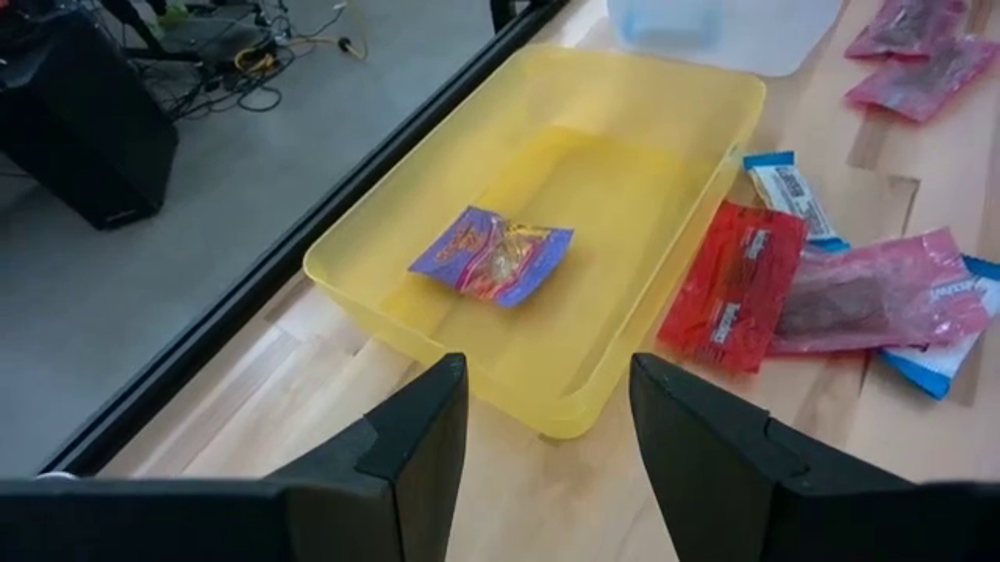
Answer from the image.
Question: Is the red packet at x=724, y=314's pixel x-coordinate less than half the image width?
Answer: no

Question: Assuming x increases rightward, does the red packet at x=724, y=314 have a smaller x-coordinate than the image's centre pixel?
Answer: no

